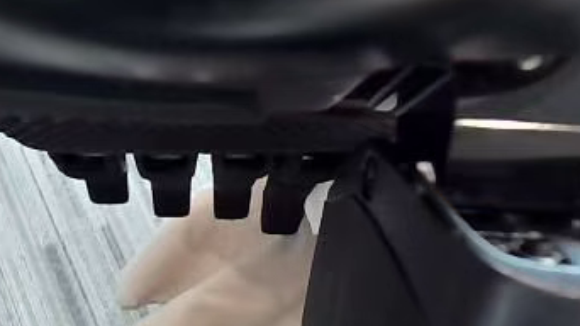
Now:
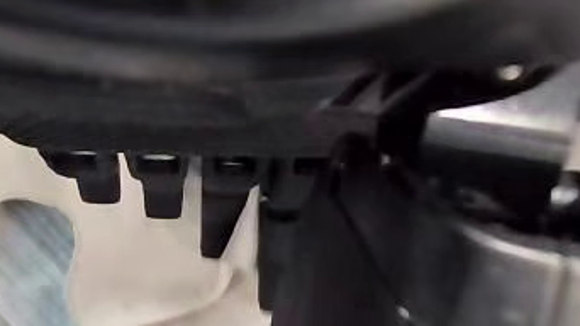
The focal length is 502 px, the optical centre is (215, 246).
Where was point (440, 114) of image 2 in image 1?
moved
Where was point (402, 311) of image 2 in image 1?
on the gripper
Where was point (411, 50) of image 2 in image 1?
on the gripper
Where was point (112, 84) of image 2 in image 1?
on the gripper
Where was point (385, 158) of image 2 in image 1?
on the gripper
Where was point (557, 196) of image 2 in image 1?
on the gripper
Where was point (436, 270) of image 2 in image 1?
on the gripper
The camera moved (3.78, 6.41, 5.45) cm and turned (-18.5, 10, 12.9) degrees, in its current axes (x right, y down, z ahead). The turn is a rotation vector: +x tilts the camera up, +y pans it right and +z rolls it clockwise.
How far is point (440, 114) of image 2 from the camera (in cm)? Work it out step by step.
In image 1: it moved, so can't triangulate
Estimated depth ≈ 4.9 cm
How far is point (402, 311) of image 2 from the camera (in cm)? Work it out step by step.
In image 1: it moves with the camera, so can't triangulate
Estimated depth ≈ 4.3 cm
